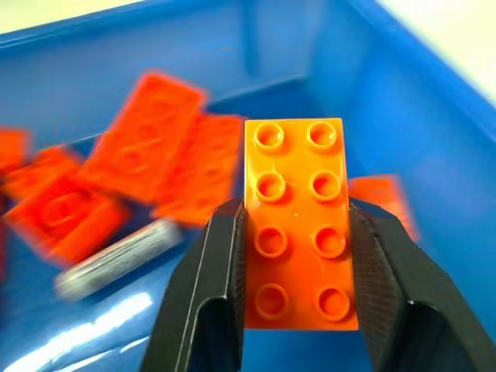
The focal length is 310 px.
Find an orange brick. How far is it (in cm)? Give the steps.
Location: (298, 221)
Edge pixels: (299, 118), (302, 329)
Size in the image = sqrt((302 - 299)^2 + (329 - 118)^2) = 211 px
Actual size ≈ 6.0 cm
Depth = focal length * actual size / size in the image = 310 * 6.0 / 211 = 8.8 cm
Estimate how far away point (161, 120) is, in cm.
14.1
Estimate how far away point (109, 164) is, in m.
0.129
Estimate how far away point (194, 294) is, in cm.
5.9
